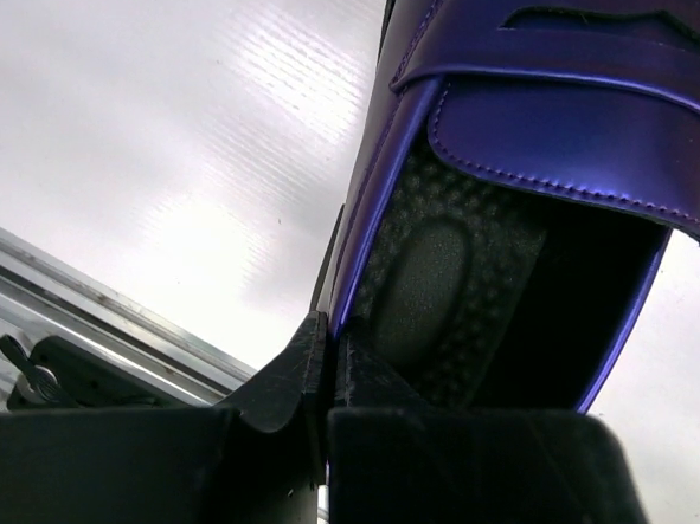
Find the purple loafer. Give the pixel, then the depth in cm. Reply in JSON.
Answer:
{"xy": [566, 124], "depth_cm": 10.0}

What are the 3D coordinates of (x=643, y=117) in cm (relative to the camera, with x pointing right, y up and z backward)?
(6.2, 3.1, -9.7)

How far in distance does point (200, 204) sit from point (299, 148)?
3.09 inches

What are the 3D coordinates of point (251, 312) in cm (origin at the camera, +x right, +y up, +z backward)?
(-7.2, -3.7, -34.0)

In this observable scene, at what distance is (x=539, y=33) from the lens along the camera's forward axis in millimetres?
100

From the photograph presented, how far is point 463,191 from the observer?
0.179m

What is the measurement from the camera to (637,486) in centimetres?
38.0

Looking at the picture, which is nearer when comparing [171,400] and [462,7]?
[462,7]

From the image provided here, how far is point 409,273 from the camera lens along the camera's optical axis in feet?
0.595

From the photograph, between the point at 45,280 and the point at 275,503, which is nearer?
the point at 275,503

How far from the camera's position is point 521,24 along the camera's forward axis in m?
0.104

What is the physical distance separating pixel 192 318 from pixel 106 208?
0.317ft

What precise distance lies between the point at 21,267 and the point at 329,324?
306 millimetres

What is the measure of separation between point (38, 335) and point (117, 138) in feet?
0.507

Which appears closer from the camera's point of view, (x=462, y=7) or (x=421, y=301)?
(x=462, y=7)

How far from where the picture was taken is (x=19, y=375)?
343 mm

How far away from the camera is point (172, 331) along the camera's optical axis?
0.342m

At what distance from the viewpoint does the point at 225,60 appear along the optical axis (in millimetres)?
304
